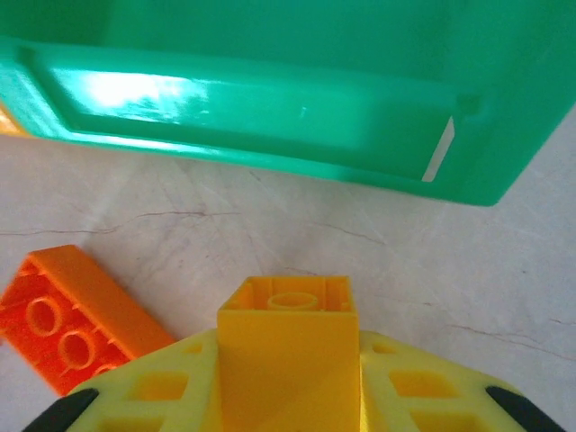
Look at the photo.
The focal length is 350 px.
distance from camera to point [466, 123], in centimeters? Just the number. 6.4
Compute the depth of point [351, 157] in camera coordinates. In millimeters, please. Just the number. 77
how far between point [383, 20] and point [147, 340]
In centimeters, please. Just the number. 12.5
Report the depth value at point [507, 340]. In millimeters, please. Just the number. 106
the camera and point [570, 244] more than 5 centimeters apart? Yes.
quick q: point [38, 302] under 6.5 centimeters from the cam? No.
